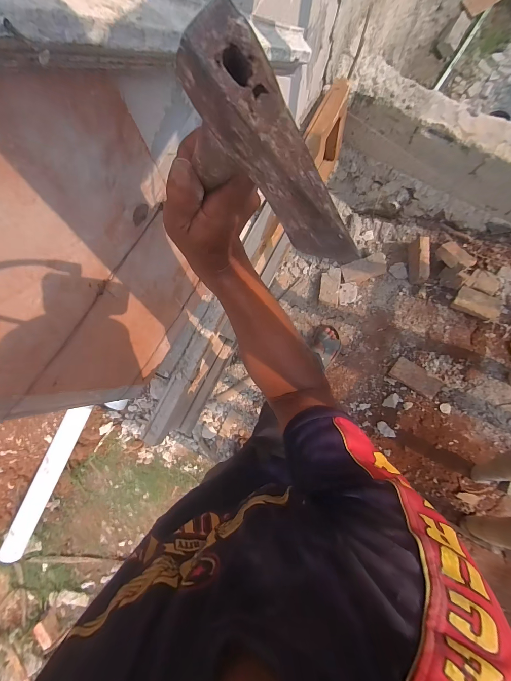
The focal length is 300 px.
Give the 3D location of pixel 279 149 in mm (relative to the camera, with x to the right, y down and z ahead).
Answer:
(8, -67, 103)

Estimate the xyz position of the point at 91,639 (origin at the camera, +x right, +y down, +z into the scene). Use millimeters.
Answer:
(-123, 224, 221)

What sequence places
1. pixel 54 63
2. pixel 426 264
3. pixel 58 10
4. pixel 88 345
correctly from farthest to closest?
pixel 426 264 > pixel 88 345 > pixel 54 63 > pixel 58 10

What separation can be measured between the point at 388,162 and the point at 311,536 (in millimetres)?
1209

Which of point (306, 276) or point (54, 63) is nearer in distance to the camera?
point (54, 63)

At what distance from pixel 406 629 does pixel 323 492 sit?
102 millimetres

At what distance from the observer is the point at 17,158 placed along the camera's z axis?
0.23 metres

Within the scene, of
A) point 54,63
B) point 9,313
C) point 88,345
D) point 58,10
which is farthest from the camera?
point 88,345

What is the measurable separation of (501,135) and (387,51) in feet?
2.19

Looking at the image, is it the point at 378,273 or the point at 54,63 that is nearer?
the point at 54,63

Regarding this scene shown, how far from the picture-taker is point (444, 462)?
101.1cm

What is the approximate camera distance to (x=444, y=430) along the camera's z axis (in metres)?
1.01

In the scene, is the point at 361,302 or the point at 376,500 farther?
the point at 361,302

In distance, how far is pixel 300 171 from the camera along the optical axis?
0.11 m

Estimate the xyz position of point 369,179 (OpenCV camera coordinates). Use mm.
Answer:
(437, -615, 1129)

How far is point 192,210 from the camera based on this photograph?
0.20 metres

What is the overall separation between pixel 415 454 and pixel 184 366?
34.10 inches

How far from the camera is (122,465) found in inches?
55.51

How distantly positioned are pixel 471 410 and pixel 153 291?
112.2cm

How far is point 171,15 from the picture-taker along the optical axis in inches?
9.98

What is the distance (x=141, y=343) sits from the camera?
599 millimetres

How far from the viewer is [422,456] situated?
1.03 meters

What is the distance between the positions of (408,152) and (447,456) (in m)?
1.03
